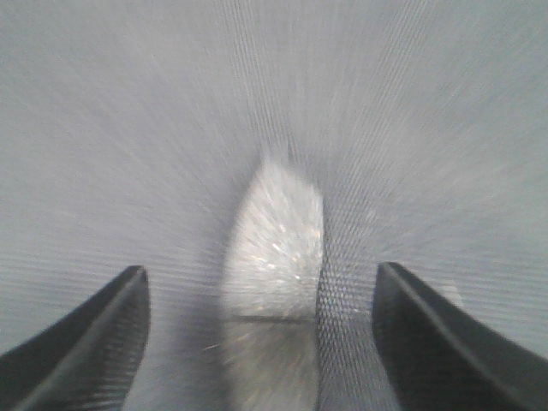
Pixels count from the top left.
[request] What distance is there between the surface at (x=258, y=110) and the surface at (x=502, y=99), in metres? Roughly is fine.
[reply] 0.10 metres.
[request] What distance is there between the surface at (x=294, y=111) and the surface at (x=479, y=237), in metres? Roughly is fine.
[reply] 0.09 metres.
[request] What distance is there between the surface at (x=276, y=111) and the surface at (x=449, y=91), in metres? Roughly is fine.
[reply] 0.07 metres.
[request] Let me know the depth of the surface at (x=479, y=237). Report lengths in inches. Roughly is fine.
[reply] 7 inches.
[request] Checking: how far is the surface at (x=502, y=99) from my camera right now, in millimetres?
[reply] 172 millimetres.
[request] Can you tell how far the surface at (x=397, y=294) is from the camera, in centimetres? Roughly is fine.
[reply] 10 centimetres.
